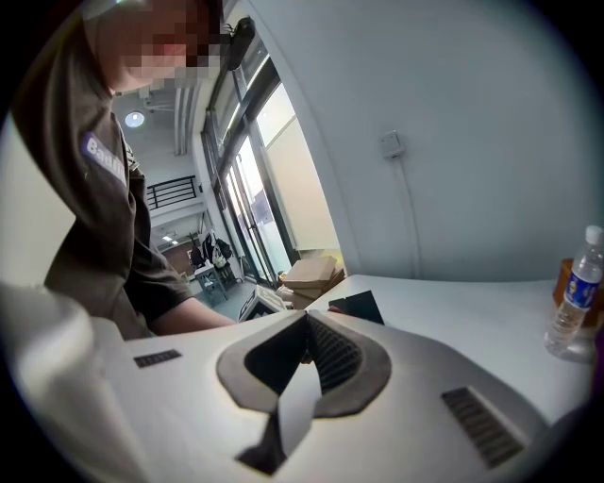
Which is nearer to us in this shot, the surface at (x=239, y=180) or the surface at (x=394, y=186)?
Answer: the surface at (x=394, y=186)
Estimate depth: the surface at (x=420, y=229).
Answer: approximately 1.5 ft
Which has the lower depth value, the surface at (x=220, y=170) or the surface at (x=285, y=176)?
Answer: the surface at (x=285, y=176)
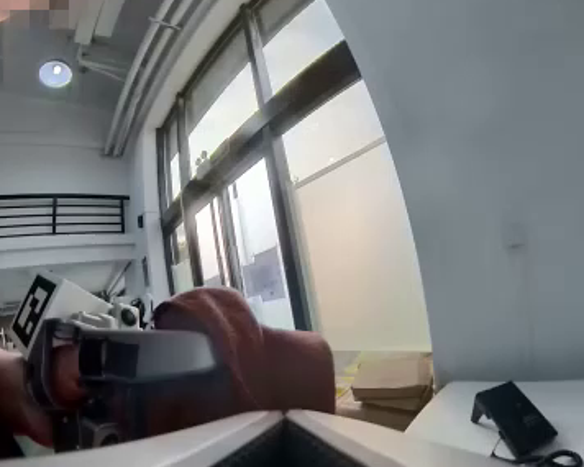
Which is nearer to us in this shot, the surface at (x=179, y=102) or the surface at (x=396, y=126)?
Answer: the surface at (x=396, y=126)
Estimate depth: the surface at (x=132, y=97).
Answer: approximately 11.1 ft
Which has the lower depth value, the surface at (x=163, y=108) or the surface at (x=309, y=161)?
Answer: the surface at (x=309, y=161)
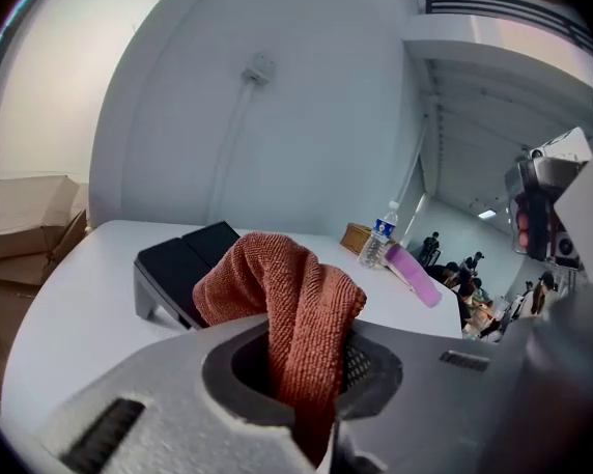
Which is nearer to us in this shot, the surface at (x=424, y=131) or the surface at (x=386, y=314)?
Answer: the surface at (x=386, y=314)
Estimate depth: the surface at (x=312, y=122).
Answer: approximately 1.8 ft
Which has the lower depth value, the surface at (x=165, y=180) or the surface at (x=418, y=269)?
Answer: the surface at (x=165, y=180)
